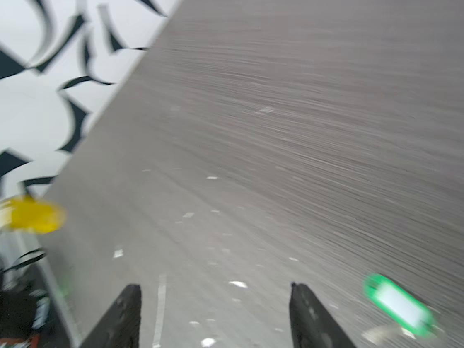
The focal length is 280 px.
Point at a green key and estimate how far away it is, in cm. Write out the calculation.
Position in the image: (398, 305)
Opposite edges: (390, 317), (411, 293)
Size in the image = √((411 - 390)² + (317 - 293)²) = 32 px
Physical size ≈ 2.4 cm
Distance = focal length × physical size / size in the image = 280 × 2.4 / 32 = 21.0 cm
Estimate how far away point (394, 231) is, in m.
0.250
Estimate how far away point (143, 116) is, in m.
0.562
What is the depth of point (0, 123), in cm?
59.8
